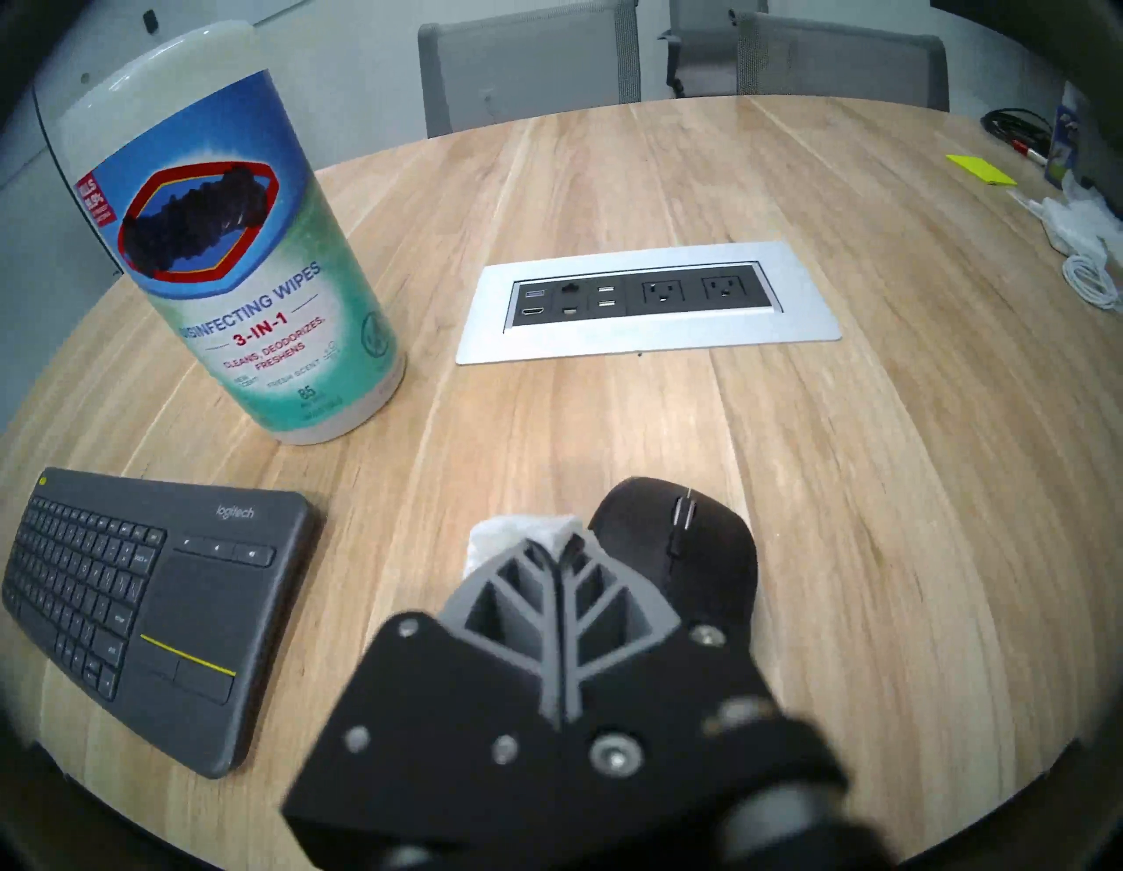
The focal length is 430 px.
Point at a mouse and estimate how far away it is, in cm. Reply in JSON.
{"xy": [672, 533], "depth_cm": 15.1}
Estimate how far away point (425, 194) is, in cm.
49.8
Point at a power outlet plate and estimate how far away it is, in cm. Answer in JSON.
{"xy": [738, 291], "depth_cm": 28.7}
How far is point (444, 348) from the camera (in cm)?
29.6
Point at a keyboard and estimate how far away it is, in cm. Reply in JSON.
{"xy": [154, 588], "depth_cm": 18.4}
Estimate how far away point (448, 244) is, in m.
0.397
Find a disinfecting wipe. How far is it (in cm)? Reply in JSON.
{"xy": [185, 164], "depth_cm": 13.3}
